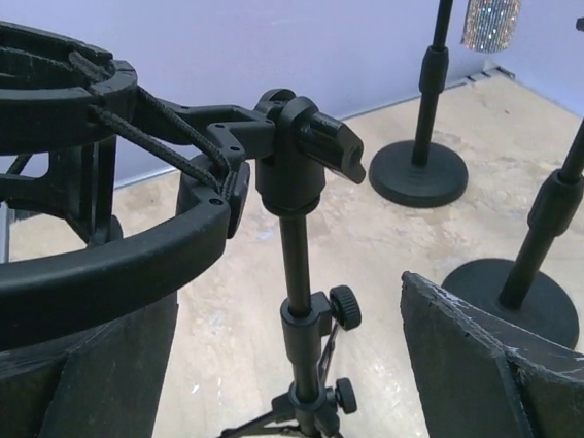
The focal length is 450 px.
For this image, determine the depth of the empty tripod stand at pixel (296,172). No need to be exact. Reply in plain English.

Roughly 14 centimetres from the viewpoint.

Is the spot at pixel (392,104) farther from the camera than the spot at pixel (334,157)? Reply YES or NO.

YES

For this image, determine the depth of the spot at pixel (30,21). No need to be exact. Reply in plain English.

Around 46 centimetres.

What is the direct line distance between the empty tripod stand at pixel (296,172) and the spot at pixel (452,358)? No need to be exact. Reply in plain English.

About 7 centimetres apart.

Say how much deeper the spot at pixel (375,67) sits than the spot at pixel (474,340). No need to be exact. Reply in plain English.

Close to 57 centimetres.

Looking at this photo, what's the depth of the spot at pixel (452,358)? No need to be exact. Reply in plain English.

It's 11 centimetres away.

